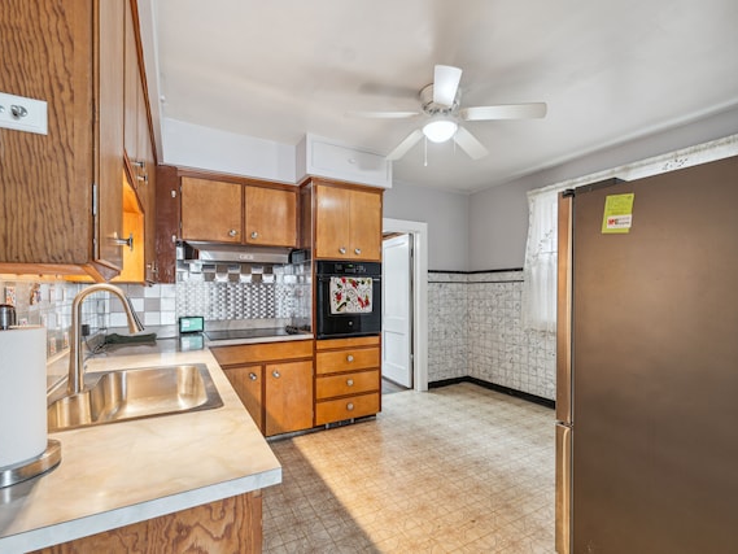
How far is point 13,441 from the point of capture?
2.27 feet

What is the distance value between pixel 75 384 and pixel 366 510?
5.09 feet

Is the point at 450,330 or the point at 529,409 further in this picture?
the point at 450,330

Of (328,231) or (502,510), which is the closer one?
(502,510)

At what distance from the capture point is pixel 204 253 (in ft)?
9.32

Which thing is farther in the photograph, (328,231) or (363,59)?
(328,231)

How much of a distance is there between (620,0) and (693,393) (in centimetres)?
164

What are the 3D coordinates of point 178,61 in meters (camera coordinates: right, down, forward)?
(-1.06, -1.20, 2.05)

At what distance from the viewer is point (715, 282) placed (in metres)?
1.06

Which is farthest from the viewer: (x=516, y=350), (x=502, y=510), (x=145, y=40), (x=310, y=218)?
(x=516, y=350)

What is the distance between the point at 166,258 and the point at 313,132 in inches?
58.5

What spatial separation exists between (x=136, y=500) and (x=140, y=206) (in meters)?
1.32

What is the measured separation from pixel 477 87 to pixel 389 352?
11.1 ft

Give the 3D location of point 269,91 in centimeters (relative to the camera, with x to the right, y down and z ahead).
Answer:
(-64, -119, 235)

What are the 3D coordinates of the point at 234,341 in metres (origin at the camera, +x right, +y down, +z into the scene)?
(-1.00, 0.48, 2.73)

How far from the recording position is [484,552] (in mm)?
1675

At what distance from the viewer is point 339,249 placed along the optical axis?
313cm

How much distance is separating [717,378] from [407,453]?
2026 mm

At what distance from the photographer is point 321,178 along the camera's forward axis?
3036mm

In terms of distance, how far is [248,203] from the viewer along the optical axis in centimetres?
303

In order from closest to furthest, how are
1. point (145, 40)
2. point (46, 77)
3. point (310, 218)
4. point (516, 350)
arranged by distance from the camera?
1. point (46, 77)
2. point (145, 40)
3. point (310, 218)
4. point (516, 350)

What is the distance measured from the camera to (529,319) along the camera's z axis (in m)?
3.64

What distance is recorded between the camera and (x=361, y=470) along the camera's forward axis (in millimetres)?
2414
